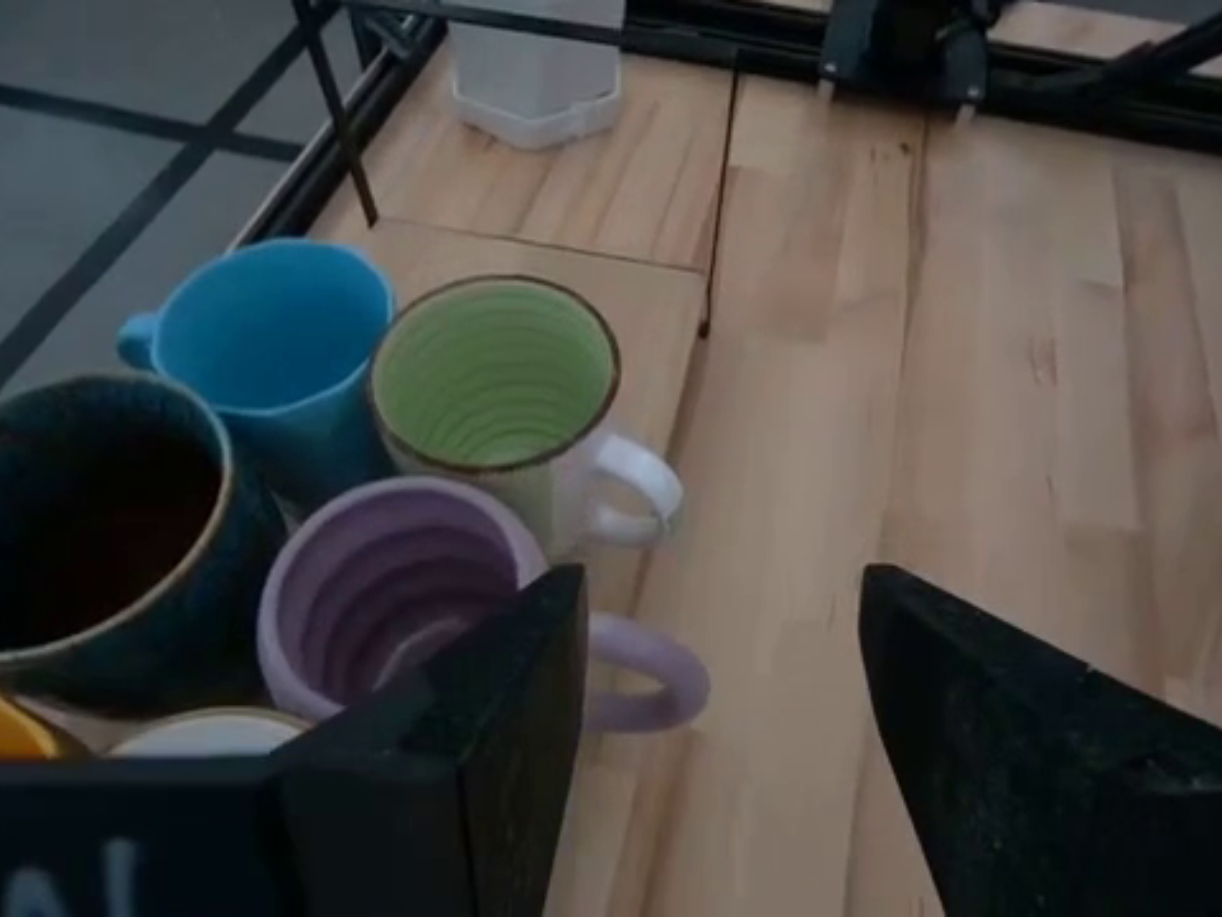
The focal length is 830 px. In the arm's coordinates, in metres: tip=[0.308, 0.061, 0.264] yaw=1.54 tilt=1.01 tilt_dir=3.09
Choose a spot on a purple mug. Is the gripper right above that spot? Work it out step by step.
Purple mug: at (416, 556)
Where the gripper would land: below the picture
Offset right in the picture: about -0.091 m
Offset up in the picture: about 0.095 m
Picture right, in the arm's axes = (cos(yaw), sin(yaw)) = (cos(1.54), sin(1.54)) = (0.031, 1.000)
Picture up, in the arm's axes = (-sin(yaw), cos(yaw)) = (-1.000, 0.031)
Move = offset right * picture right + offset up * picture up = -0.091 * (0.031, 1.000) + 0.095 * (-1.000, 0.031) = (-0.098, -0.088) m
New position = tip + move = (0.308, 0.061) + (-0.098, -0.088) = (0.210, -0.027) m
Length of the move = sqrt((-0.098)^2 + (-0.088)^2) = 0.132 m
Lined up (within 0.02 m)? 0.132 >= 0.02, so no
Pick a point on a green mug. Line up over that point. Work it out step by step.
Green mug: at (495, 370)
Where the gripper would land: below the picture
Offset right in the picture: about -0.072 m
Offset up in the picture: about 0.174 m
Picture right, in the arm's axes = (cos(yaw), sin(yaw)) = (cos(1.54), sin(1.54)) = (0.031, 1.000)
Picture up, in the arm's axes = (-sin(yaw), cos(yaw)) = (-1.000, 0.031)
Move = offset right * picture right + offset up * picture up = -0.072 * (0.031, 1.000) + 0.174 * (-1.000, 0.031) = (-0.176, -0.067) m
New position = tip + move = (0.308, 0.061) + (-0.176, -0.067) = (0.132, -0.006) m
Length of the move = sqrt((-0.176)^2 + (-0.067)^2) = 0.188 m
Lined up already (within 0.02 m)? 0.188 >= 0.02, so no
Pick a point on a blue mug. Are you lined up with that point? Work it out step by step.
Blue mug: at (263, 332)
Where the gripper would land: below the picture
Offset right in the picture: about -0.172 m
Offset up in the picture: about 0.199 m
Picture right, in the arm's axes = (cos(yaw), sin(yaw)) = (cos(1.54), sin(1.54)) = (0.031, 1.000)
Picture up, in the arm's axes = (-sin(yaw), cos(yaw)) = (-1.000, 0.031)
Move = offset right * picture right + offset up * picture up = -0.172 * (0.031, 1.000) + 0.199 * (-1.000, 0.031) = (-0.204, -0.166) m
New position = tip + move = (0.308, 0.061) + (-0.204, -0.166) = (0.104, -0.105) m
Length of the move = sqrt((-0.204)^2 + (-0.166)^2) = 0.263 m
Lined up (within 0.02 m)? 0.263 >= 0.02, so no
